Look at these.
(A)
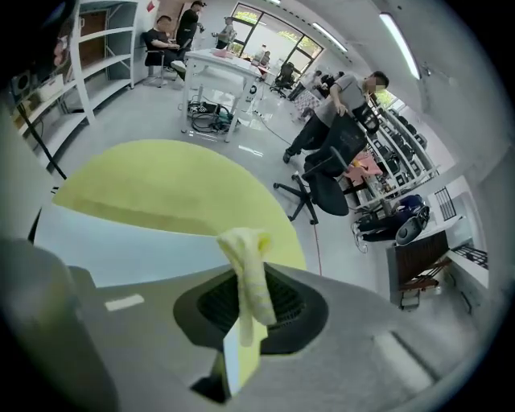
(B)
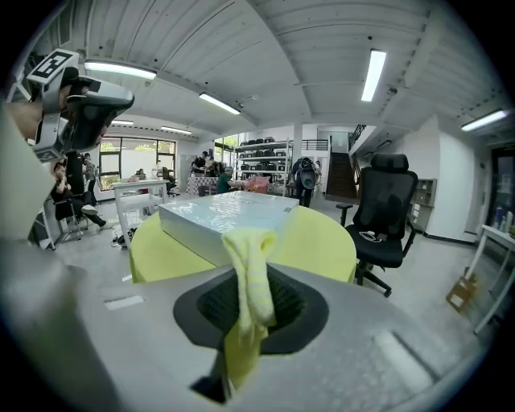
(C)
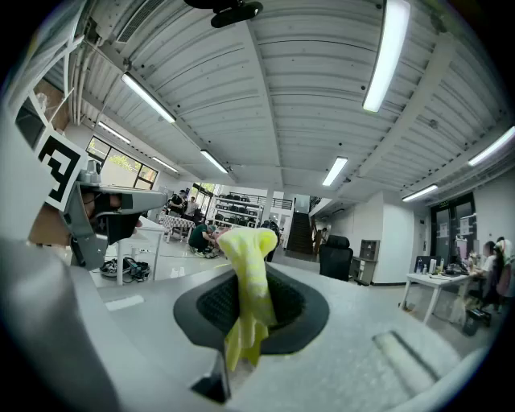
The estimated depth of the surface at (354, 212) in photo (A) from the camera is 2.12 metres.
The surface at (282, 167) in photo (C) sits 2.95 metres from the camera.
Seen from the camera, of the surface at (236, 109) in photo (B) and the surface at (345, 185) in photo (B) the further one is the surface at (345, 185) in photo (B).
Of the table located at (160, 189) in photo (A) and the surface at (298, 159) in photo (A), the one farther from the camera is the surface at (298, 159) in photo (A).
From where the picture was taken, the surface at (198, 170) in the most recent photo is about 4.73 metres away.
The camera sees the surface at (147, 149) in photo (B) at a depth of 3.99 metres.
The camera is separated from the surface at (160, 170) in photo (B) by 1.13 metres.
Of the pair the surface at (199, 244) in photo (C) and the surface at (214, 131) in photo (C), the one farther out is the surface at (199, 244) in photo (C).
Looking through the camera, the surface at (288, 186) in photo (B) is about 3.20 metres away.
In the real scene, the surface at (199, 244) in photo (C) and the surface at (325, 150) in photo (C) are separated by 3.76 metres, point to point.
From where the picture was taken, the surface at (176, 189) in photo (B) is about 4.97 metres away.
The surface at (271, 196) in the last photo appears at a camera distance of 4.50 metres.
